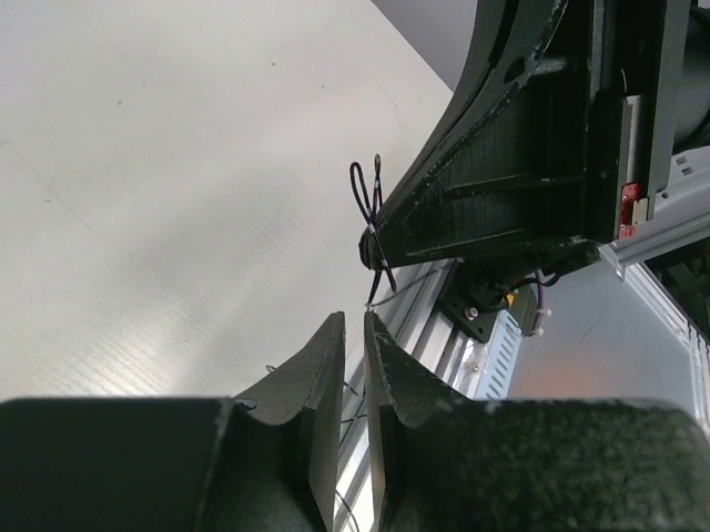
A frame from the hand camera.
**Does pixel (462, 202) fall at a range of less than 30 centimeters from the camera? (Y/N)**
Y.

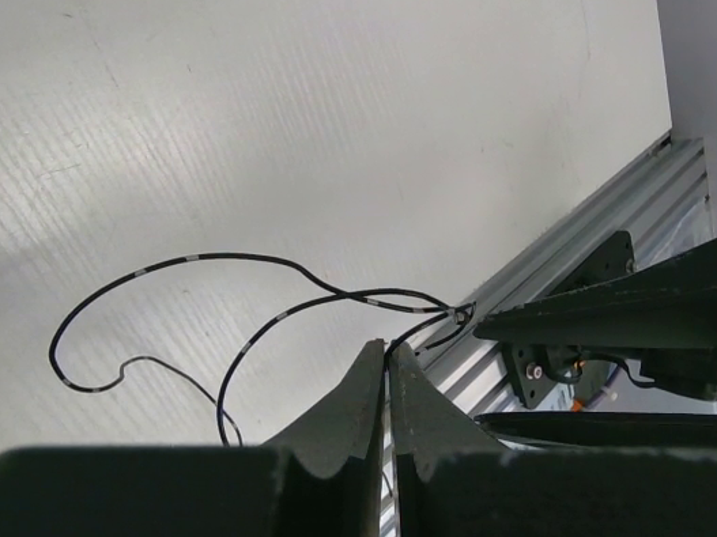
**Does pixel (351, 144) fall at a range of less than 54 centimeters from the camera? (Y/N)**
Y.

